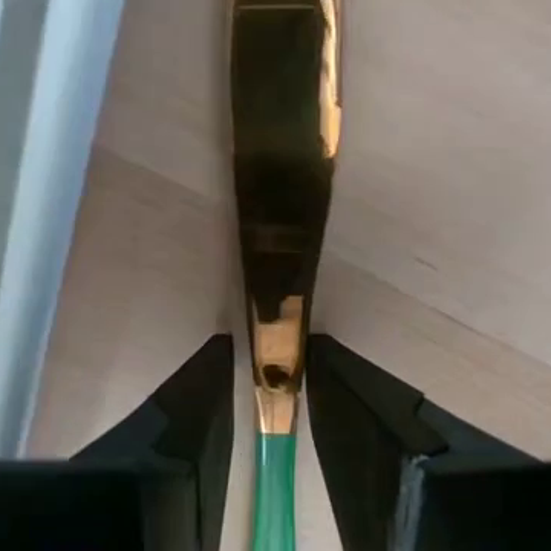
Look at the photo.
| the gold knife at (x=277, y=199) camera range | 9 cm |
